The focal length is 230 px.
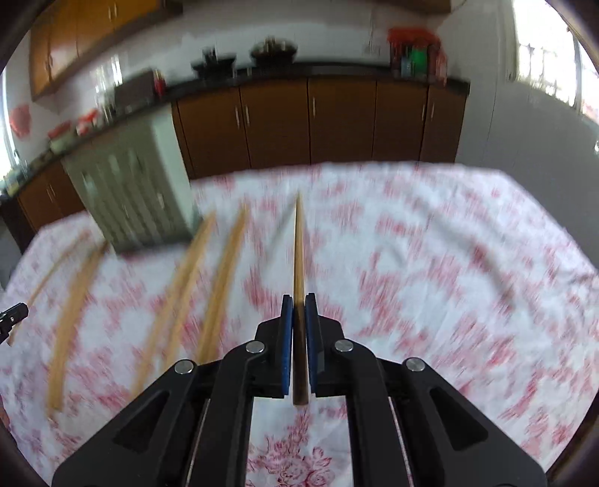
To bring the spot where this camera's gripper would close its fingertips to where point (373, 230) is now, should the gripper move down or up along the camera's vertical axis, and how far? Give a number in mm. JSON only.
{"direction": "up", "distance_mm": 50}

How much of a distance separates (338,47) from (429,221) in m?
1.76

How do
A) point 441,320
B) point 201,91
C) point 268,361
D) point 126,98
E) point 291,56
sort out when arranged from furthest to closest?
point 126,98, point 291,56, point 201,91, point 441,320, point 268,361

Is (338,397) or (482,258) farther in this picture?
(482,258)

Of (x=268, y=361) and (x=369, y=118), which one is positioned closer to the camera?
(x=268, y=361)

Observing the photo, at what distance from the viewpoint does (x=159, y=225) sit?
21.5cm

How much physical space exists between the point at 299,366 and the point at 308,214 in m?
0.19

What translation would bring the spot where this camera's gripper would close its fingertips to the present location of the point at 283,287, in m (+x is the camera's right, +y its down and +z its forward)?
(-0.014, 0.001, 0.063)

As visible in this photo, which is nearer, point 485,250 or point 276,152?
point 485,250

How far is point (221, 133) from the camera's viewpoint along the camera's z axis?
1162mm

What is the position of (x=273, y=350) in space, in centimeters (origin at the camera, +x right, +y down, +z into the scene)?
(-0.9, 4.0, 7.9)

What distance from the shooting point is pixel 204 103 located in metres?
1.02

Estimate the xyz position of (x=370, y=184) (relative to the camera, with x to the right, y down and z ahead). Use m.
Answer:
(0.102, -0.086, 0.316)

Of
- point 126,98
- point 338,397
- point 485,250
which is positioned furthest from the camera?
point 126,98

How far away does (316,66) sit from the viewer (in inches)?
53.32

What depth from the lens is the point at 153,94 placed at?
123.1 cm

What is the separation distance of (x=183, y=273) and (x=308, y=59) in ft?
5.87

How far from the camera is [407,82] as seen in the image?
1.02 m

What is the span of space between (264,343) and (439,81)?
5.846ft

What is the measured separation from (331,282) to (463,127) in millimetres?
1754

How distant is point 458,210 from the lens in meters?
0.27

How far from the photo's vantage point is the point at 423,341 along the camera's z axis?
144 millimetres

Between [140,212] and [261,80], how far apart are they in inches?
45.11

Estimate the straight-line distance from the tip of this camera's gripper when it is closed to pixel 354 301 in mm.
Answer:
66

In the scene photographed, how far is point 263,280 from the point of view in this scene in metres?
0.20

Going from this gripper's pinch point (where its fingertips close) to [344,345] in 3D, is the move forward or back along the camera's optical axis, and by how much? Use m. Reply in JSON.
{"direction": "back", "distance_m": 0.052}

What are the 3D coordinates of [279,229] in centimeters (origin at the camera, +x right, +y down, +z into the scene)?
(-2.2, -1.5, 24.8)
